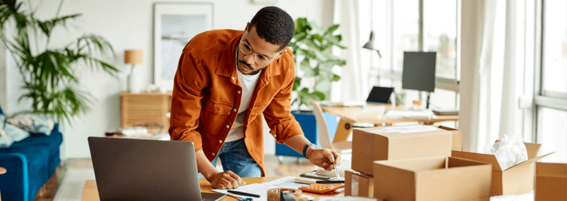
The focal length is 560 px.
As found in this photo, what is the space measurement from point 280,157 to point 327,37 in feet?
4.70

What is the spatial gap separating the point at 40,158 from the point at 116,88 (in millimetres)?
2438

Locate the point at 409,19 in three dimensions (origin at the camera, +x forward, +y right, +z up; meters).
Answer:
(5.79, 1.29, 0.83)

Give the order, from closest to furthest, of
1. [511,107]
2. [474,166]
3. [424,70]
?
[474,166], [511,107], [424,70]

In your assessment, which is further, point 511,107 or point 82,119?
point 82,119

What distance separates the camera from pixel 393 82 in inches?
247

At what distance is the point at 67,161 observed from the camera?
21.4ft

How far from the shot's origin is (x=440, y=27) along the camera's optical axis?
16.6 feet

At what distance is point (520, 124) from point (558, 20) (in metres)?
0.63

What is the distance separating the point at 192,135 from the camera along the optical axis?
217cm

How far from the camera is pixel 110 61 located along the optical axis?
264 inches

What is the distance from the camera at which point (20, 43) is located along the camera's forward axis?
5.86 meters

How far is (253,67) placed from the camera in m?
2.10

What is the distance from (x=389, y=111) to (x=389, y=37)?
91.4 inches

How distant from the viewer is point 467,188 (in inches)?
61.5

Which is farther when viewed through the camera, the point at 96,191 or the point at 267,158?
the point at 267,158

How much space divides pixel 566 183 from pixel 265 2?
566cm

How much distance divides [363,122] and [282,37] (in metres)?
2.10

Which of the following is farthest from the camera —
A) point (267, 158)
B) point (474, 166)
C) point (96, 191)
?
point (267, 158)

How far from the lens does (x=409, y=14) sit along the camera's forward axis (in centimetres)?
577

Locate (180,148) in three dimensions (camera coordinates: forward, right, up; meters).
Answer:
(1.69, -0.31, -0.14)

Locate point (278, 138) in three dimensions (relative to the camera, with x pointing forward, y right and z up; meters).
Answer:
(2.43, -0.02, -0.16)

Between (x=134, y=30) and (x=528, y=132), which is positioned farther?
(x=134, y=30)
